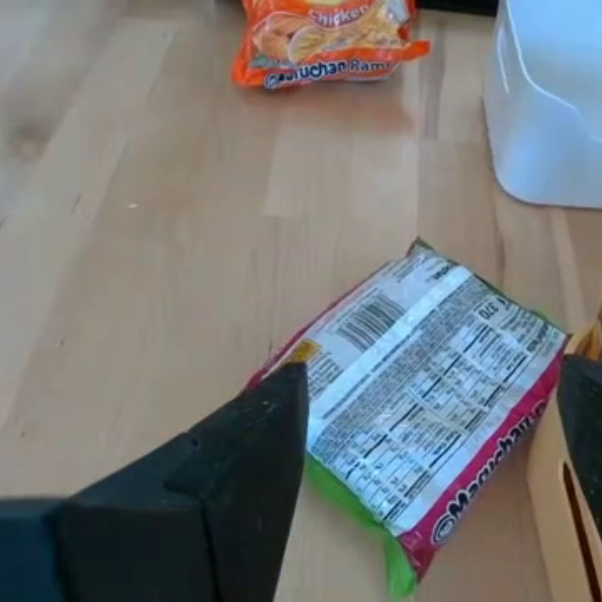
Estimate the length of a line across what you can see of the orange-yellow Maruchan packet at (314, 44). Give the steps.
Actual size ≈ 13.1 cm
Edges: (243, 44), (428, 44)
Apparent size = 428 - 243 = 185 px
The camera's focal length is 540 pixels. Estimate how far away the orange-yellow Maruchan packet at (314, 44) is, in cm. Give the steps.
Distance = focal length × actual size / apparent size = 540 × 13.1 / 185 = 38.2 cm
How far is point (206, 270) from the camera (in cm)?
29.6
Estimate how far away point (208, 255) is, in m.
0.302
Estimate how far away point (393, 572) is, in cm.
20.8
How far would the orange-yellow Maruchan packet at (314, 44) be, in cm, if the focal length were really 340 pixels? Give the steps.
Distance = focal length × actual size / apparent size = 340 × 13.1 / 185 = 24.1 cm
